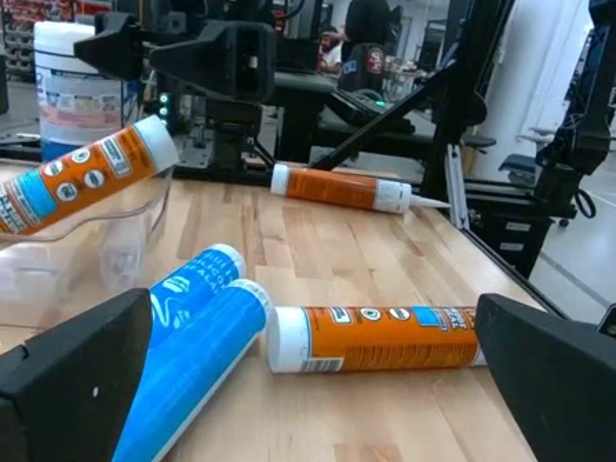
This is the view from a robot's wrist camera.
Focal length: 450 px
> Could you tell me how far to the left or right the orange-and-white caulk tube at <42, 196> is from the fingers? (in centimeters)
19.3 centimetres to the left
> Could you tell me how far to the left or right the orange label at <365, 338> is from the fingers? (in centimeters)
5.1 centimetres to the right
> The orange label at <365, 338>: still ahead of the fingertips after they advance 8 centimetres in the direction they face?
yes
> Per the end effector's camera, does it need to go up or down to point at the orange label at <365, 338>?
down
> If the hand keeps moving straight where it points, how far until the fingertips are level with the orange-and-white caulk tube at <42, 196>? (in centimeters)
roughly 23.2 centimetres
